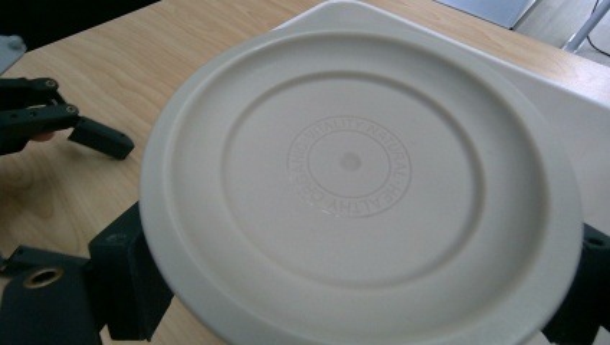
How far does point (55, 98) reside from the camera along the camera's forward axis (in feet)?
0.738

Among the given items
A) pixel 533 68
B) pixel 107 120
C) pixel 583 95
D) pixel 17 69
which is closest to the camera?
pixel 583 95

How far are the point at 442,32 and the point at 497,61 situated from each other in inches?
8.89

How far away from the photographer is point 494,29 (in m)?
0.400

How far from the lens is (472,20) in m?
0.412

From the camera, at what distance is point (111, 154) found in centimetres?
24.7

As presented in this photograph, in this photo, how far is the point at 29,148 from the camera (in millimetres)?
261

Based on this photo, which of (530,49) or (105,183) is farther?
(530,49)

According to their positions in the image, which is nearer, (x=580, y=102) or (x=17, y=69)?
(x=580, y=102)

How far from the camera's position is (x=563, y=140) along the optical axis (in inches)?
7.67

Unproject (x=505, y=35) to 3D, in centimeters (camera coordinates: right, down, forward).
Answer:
(25.5, -17.4, 39.3)

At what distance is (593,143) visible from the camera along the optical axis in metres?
0.186

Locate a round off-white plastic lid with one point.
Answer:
[360,173]

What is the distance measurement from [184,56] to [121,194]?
0.587ft

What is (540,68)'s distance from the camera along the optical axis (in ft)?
1.157

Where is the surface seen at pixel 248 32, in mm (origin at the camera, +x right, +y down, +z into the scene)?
(-68, -169, 376)

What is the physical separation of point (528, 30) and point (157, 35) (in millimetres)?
2065

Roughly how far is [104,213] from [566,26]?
2370mm
